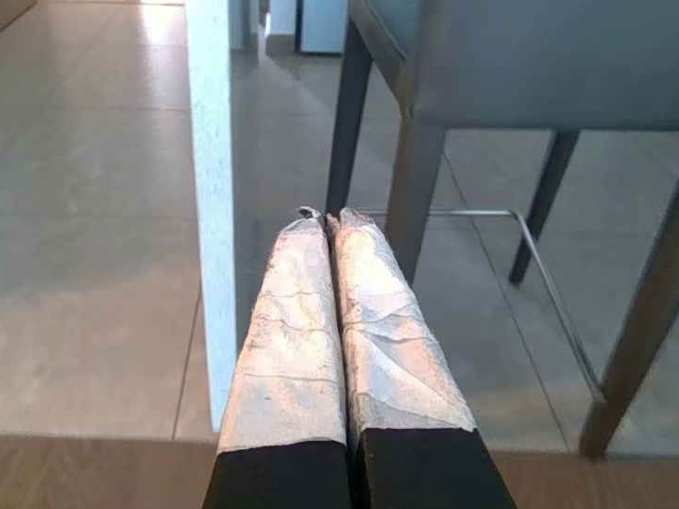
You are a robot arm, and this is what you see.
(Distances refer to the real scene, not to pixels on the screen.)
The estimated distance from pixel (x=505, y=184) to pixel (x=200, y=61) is 1.18 m.
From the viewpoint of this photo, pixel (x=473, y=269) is 1.30 m away.
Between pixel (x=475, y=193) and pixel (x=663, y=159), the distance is 0.63 m.
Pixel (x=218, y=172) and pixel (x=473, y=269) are 0.79 m apart.
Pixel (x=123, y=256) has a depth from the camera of 1.22 m.
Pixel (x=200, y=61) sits 0.56 m from the camera.
